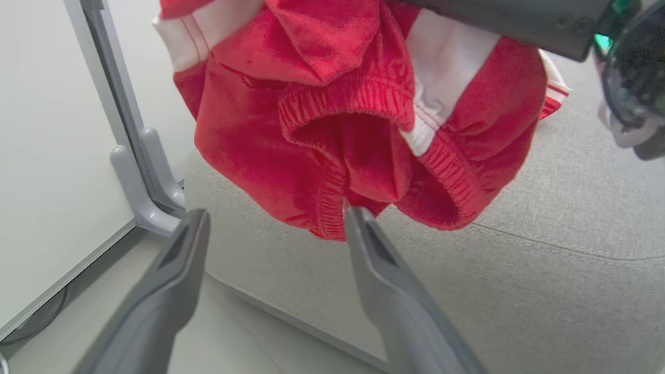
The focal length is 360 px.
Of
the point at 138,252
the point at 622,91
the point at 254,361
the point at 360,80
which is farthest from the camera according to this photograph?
the point at 138,252

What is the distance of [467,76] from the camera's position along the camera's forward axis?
149mm

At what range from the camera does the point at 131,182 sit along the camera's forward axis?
2.214ft

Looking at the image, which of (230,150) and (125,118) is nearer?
(230,150)

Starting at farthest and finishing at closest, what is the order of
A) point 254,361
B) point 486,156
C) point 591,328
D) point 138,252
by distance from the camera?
point 138,252, point 254,361, point 591,328, point 486,156

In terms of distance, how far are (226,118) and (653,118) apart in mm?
156

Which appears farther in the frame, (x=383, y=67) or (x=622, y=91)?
(x=383, y=67)

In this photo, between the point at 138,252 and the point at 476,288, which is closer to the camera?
the point at 476,288

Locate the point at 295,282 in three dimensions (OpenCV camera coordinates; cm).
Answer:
(-4.6, 12.0, 44.2)

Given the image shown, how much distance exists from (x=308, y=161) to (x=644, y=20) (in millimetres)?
133

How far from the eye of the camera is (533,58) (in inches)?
5.59

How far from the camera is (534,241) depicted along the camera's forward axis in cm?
31.3

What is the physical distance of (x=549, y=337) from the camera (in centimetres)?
31.6

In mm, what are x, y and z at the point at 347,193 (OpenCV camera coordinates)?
(8, 4, 194)

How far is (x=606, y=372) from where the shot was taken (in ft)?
1.033

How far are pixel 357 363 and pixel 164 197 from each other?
0.527 metres

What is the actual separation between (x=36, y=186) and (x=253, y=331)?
1.400ft

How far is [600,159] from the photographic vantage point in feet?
1.198

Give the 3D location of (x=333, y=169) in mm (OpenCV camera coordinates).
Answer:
(1, -9, 182)

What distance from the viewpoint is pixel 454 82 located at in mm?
152

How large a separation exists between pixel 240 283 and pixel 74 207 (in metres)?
0.342

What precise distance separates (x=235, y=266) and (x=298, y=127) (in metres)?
0.380

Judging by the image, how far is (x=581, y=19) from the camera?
0.393 ft
